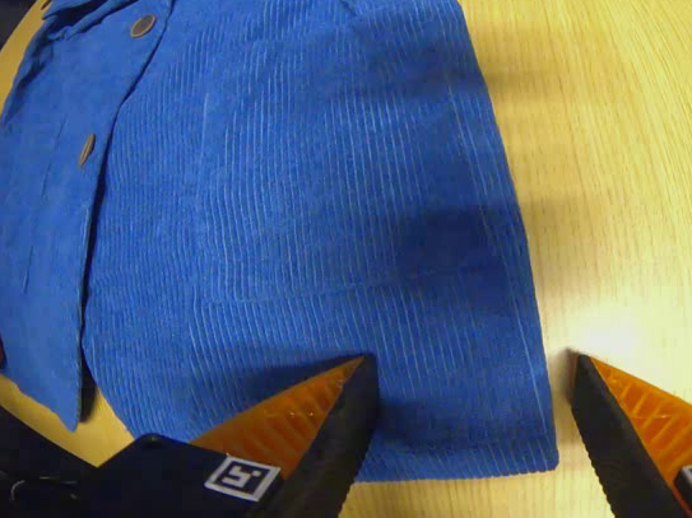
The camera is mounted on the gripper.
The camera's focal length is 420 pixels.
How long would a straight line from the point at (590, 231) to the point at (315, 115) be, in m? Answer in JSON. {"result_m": 0.12}
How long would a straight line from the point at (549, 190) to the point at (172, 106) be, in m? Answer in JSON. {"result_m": 0.19}
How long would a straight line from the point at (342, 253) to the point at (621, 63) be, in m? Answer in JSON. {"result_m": 0.16}
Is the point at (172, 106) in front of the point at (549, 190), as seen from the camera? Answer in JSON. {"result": false}
